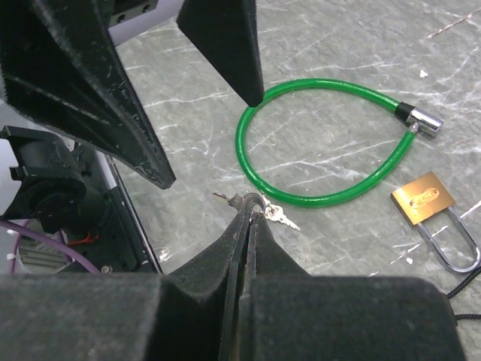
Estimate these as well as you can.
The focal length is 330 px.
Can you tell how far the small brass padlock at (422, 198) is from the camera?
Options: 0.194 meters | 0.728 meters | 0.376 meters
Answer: 0.376 meters
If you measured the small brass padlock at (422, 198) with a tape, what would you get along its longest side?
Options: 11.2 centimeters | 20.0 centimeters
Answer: 11.2 centimeters
